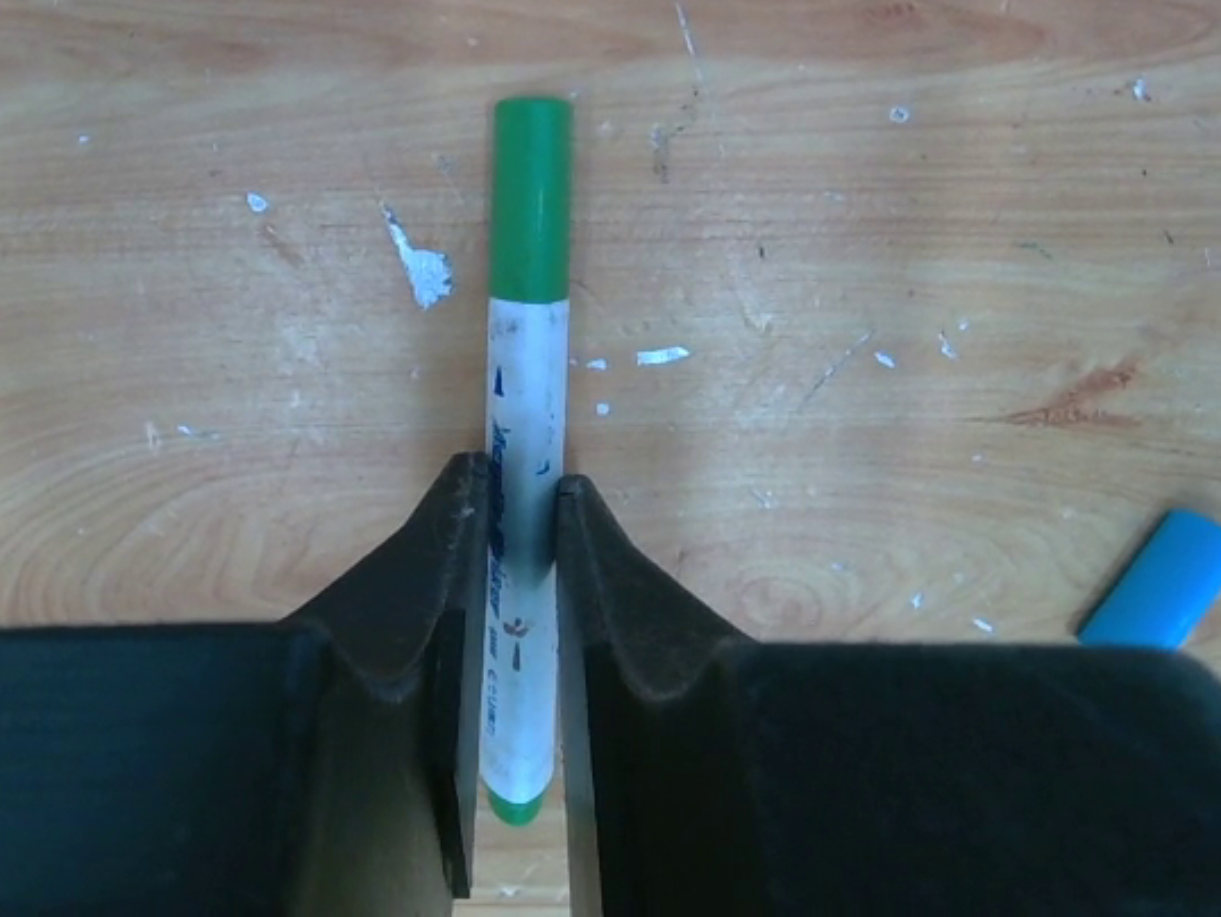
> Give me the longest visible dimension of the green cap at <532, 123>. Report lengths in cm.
Around 3.0 cm.
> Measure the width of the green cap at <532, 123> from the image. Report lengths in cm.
Around 1.1 cm.
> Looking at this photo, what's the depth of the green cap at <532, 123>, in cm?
Around 13.2 cm.
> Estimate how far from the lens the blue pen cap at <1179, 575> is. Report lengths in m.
Around 0.151 m.
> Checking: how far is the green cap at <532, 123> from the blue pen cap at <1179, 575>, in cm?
Around 13.4 cm.
